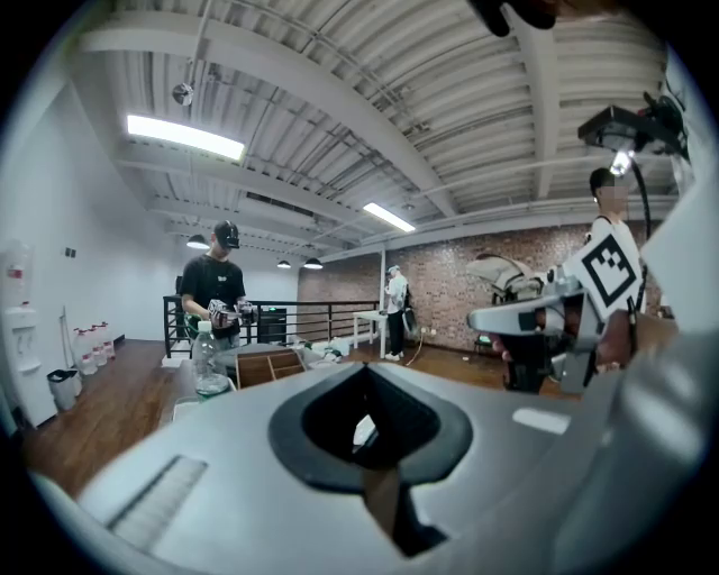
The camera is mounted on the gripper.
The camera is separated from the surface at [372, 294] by 14.9ft.
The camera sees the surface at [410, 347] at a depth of 11.1ft.
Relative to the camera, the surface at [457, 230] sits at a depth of 10.3ft.
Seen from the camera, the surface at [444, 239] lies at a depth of 11.0ft.
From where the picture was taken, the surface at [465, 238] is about 10.0ft away.
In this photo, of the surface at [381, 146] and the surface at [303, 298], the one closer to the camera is the surface at [381, 146].
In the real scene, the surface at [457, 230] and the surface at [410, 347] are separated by 8.7ft, point to point.
